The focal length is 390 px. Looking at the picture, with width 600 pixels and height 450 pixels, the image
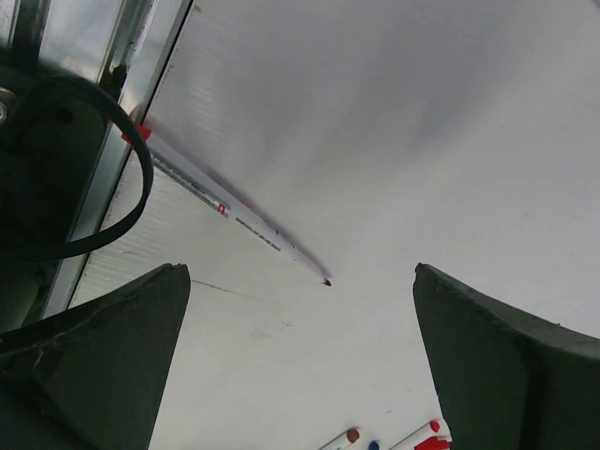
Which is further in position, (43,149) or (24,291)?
(24,291)

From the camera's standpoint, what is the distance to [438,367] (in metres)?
0.120

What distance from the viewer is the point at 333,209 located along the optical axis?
0.200 metres

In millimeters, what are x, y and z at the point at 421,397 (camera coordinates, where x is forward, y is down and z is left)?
(340, 151, -106)

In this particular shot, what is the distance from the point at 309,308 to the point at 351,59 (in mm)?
149

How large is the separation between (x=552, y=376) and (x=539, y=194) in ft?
0.589

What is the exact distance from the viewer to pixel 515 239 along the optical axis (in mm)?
234

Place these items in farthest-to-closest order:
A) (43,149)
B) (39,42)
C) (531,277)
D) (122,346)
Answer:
(531,277) → (43,149) → (39,42) → (122,346)

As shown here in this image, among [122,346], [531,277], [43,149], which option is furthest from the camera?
[531,277]

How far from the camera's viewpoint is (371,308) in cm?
25.4

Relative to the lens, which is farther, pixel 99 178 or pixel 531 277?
pixel 531 277

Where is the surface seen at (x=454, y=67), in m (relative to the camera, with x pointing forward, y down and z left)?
(0.164, -0.067, -0.065)

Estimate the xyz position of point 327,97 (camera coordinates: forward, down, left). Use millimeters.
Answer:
(164, -54, -12)

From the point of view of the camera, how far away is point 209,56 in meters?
0.147

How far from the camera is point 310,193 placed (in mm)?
192

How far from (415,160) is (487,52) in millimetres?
54

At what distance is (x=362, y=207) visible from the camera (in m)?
0.202

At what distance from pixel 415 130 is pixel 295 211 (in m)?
0.069

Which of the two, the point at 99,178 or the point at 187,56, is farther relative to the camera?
the point at 99,178

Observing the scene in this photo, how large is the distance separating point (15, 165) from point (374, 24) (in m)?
0.156

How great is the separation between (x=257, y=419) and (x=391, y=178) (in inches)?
9.38

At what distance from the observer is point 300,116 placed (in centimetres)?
16.7

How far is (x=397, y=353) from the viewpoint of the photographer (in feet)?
0.955
